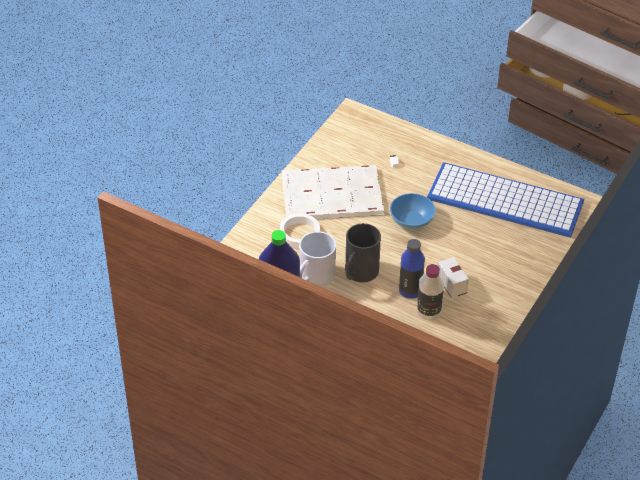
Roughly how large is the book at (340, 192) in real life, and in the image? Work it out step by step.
True size ≈ 23.0 cm
Endpoints: (284, 195), (379, 190)
Apparent size = sqrt((379 - 284)^2 + (195 - 190)^2) = 95 px
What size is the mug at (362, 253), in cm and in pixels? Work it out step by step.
True size ≈ 13.6 cm
Endpoints: (361, 282), (364, 223)
Apparent size = sqrt((364 - 361)^2 + (282 - 223)^2) = 59 px
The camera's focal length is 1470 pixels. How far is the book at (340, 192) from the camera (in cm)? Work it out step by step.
Depth = focal length * true size / apparent size = 1470 * 23.0 / 95 = 355.9 cm
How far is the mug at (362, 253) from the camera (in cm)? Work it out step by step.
Depth = focal length * true size / apparent size = 1470 * 13.6 / 59 = 338.8 cm
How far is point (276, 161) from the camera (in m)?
4.737
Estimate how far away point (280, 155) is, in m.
4.757
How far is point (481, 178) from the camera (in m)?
3.607
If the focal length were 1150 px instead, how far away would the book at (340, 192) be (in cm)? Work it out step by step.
Depth = focal length * true size / apparent size = 1150 * 23.0 / 95 = 278.4 cm
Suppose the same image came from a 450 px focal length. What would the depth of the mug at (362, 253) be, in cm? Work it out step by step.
Depth = focal length * true size / apparent size = 450 * 13.6 / 59 = 103.7 cm
